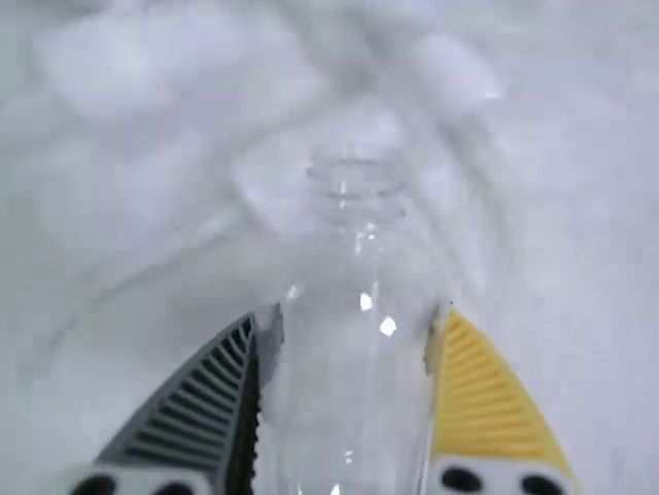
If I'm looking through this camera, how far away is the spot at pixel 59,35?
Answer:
120 millimeters
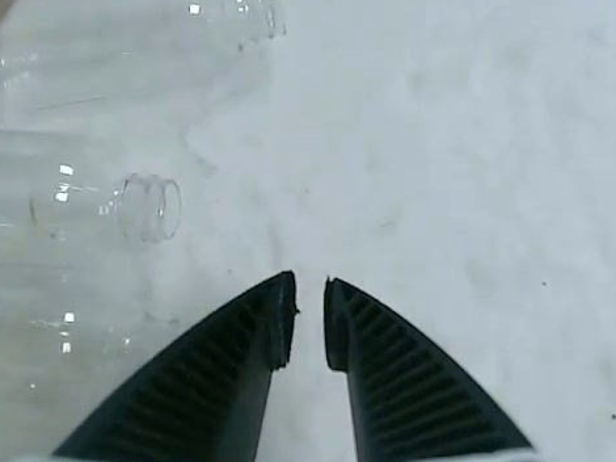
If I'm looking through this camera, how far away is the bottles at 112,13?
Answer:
236 millimeters
